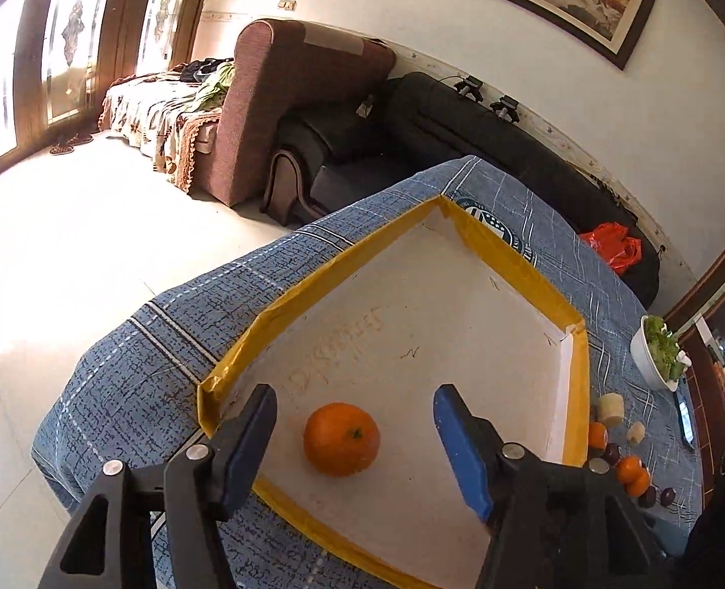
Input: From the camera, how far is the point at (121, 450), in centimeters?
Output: 10.2
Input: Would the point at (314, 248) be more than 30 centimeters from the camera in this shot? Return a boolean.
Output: False
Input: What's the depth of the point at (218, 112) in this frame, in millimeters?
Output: 1185
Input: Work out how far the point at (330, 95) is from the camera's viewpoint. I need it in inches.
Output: 49.1
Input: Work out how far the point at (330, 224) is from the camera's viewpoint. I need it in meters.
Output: 0.282
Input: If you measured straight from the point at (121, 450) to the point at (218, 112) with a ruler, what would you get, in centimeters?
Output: 155.1
